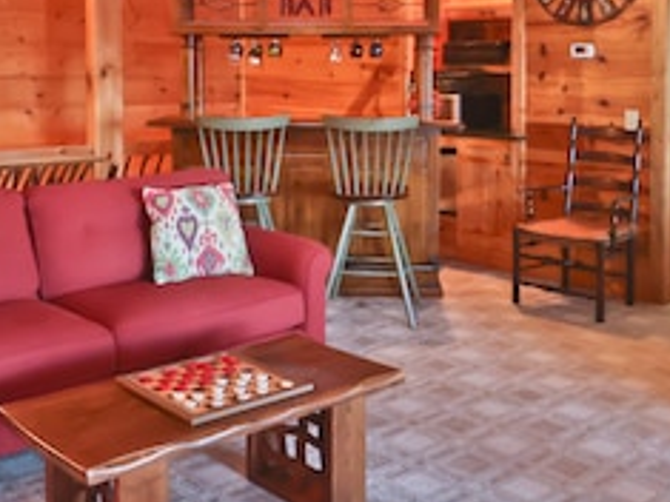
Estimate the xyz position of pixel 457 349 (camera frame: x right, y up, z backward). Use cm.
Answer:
(57, -46, -472)

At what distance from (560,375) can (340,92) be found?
12.4ft

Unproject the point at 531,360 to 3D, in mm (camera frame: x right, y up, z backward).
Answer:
(881, -491, -4530)

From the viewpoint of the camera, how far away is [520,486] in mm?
3187

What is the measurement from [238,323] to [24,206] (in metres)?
0.95

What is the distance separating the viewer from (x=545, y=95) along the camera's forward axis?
6.15 m

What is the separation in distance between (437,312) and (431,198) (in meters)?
0.69

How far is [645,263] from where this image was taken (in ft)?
18.9

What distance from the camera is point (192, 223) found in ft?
13.0

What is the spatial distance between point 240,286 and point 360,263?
1.94 m

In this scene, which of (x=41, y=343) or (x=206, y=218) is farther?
(x=206, y=218)

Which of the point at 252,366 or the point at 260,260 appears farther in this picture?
the point at 260,260

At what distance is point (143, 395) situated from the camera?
2.68 meters

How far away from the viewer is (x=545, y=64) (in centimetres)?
612

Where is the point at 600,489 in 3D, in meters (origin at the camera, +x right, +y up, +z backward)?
(0.83, -0.74, -3.17)

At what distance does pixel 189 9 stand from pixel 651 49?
2.66 metres

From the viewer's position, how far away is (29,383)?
3.12 meters

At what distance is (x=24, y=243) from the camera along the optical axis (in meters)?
3.73

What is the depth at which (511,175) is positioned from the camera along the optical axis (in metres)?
6.39

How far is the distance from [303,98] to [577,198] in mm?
2645
